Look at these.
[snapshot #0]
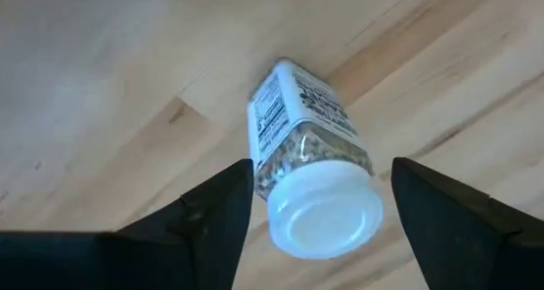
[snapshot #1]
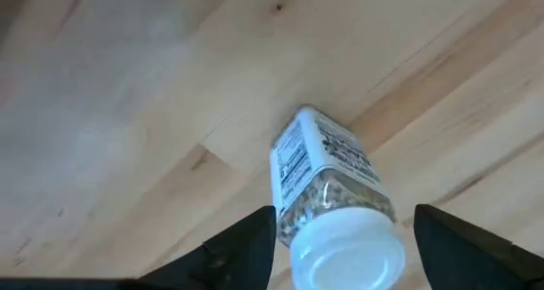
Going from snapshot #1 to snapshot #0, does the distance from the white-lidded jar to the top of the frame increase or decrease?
Decrease
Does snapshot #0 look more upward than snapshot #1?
No
